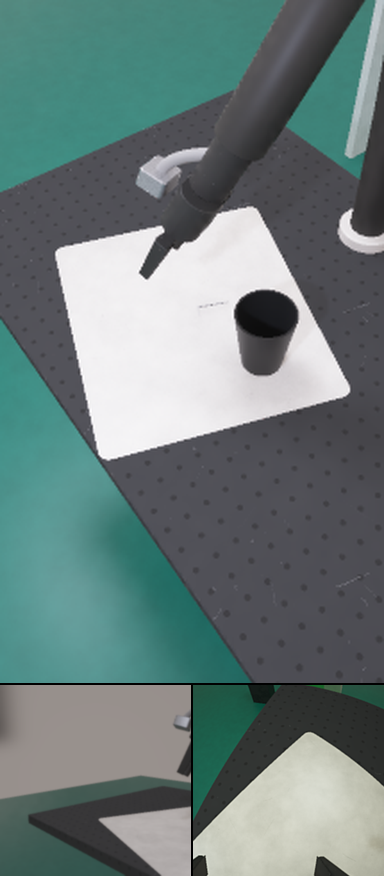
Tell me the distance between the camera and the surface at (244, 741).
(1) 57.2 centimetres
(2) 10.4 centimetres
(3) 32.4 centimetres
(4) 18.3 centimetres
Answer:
(3) 32.4 centimetres
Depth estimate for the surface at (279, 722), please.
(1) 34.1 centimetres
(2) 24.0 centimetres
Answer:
(1) 34.1 centimetres
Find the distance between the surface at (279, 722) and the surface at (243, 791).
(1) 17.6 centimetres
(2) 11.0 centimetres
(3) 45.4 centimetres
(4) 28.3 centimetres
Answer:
(1) 17.6 centimetres
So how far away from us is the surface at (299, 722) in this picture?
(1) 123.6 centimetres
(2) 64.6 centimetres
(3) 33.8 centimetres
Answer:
(3) 33.8 centimetres
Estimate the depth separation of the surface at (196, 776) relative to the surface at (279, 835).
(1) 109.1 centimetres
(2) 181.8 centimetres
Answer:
(1) 109.1 centimetres
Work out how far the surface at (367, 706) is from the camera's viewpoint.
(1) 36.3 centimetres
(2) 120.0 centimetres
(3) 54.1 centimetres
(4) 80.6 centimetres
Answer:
(1) 36.3 centimetres
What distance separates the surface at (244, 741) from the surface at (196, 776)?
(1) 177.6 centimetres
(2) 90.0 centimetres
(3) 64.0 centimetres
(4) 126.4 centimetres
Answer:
(4) 126.4 centimetres
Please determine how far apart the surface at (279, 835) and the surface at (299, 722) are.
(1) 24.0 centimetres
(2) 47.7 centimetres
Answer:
(1) 24.0 centimetres
